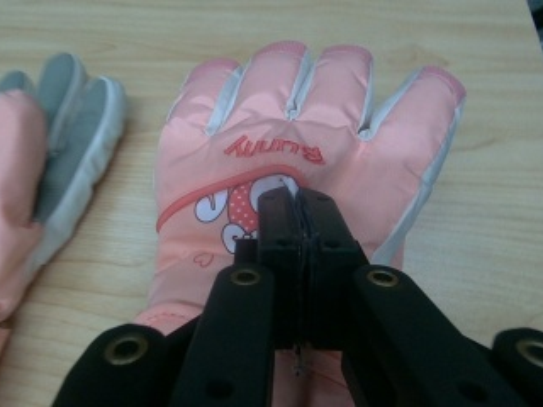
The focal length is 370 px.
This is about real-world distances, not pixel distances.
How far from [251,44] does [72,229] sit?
17.0cm

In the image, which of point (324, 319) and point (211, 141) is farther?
point (211, 141)

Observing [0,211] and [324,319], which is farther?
[0,211]

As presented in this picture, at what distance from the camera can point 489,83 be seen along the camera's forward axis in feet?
0.781

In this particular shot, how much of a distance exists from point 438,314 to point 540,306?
150 millimetres

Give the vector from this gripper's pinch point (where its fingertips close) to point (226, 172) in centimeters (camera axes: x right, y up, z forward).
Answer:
(-2.2, 1.9, 3.2)

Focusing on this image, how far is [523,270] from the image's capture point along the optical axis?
0.597 ft

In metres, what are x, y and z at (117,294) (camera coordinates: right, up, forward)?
(-0.075, -0.045, 0.177)

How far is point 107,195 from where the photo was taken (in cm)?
20.3

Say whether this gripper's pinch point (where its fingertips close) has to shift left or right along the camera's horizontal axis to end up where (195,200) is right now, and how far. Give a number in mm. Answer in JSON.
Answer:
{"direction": "left", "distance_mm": 33}

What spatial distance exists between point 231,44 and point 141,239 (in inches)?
6.03

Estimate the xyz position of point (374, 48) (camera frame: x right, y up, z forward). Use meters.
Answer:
(0.070, 0.106, 0.255)

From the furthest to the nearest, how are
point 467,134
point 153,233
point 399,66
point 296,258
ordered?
point 399,66 > point 467,134 > point 153,233 > point 296,258

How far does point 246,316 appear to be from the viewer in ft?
0.200

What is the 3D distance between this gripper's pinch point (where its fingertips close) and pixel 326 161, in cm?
3.9

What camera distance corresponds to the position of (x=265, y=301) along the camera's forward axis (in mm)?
65

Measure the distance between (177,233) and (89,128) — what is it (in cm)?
9.4

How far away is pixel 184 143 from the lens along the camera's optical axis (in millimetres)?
160

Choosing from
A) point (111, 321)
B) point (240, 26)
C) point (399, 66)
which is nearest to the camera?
point (111, 321)

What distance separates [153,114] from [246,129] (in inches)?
4.19

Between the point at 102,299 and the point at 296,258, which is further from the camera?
the point at 102,299

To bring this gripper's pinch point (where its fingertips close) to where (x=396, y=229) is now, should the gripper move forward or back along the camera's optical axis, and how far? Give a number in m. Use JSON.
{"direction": "forward", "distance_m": 0.020}

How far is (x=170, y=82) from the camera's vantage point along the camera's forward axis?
0.243 metres

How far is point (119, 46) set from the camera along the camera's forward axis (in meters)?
0.261

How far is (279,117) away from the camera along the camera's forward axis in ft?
0.510

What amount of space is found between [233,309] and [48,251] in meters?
0.153

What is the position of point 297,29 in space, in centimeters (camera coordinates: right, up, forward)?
(1.9, 12.5, 26.5)
